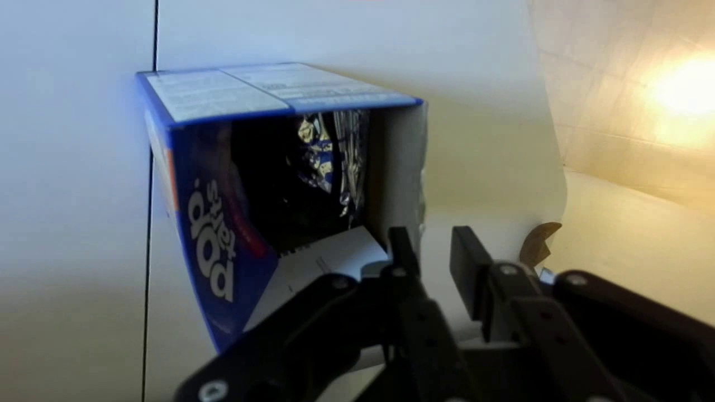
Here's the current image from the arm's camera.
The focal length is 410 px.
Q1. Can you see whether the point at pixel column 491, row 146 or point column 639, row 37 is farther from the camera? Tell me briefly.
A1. That's point column 639, row 37.

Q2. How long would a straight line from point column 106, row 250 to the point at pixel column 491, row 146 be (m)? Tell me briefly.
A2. Approximately 0.319 metres.

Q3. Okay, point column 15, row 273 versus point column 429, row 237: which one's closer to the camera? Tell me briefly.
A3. Closer: point column 15, row 273

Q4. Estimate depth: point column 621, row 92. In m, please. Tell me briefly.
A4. Around 1.420 metres.

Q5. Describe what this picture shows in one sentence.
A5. A black gripper reaches toward an open blue Pop-Tarts box with shiny foil packaging inside, lying on a pale surface.

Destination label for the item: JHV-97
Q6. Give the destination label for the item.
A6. JHV-97

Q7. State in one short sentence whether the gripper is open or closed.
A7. The gripper is open.

